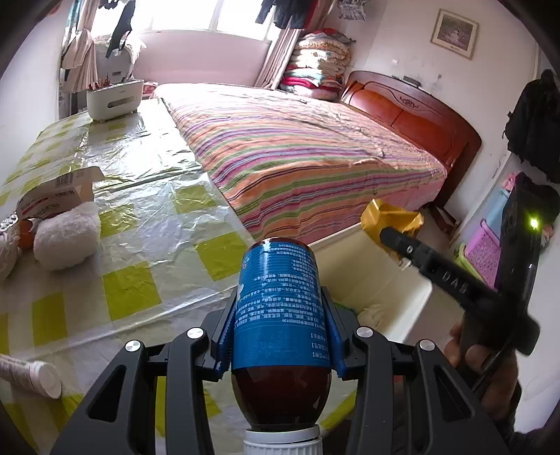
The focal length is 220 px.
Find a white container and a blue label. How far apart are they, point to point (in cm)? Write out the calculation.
White container: at (360, 275), depth ≈ 38.1 cm
Blue label: at (279, 327), depth ≈ 7.8 cm
Gap across the image ≈ 15.7 cm
Depth gap = 38.1 - 7.8 = 30.3 cm
Total distance = sqrt(gap across the image^2 + depth gap^2) = sqrt(15.7^2 + 30.3^2) = 34.1 cm
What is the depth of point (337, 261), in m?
0.338
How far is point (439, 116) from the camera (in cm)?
136.9
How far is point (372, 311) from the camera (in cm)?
35.3
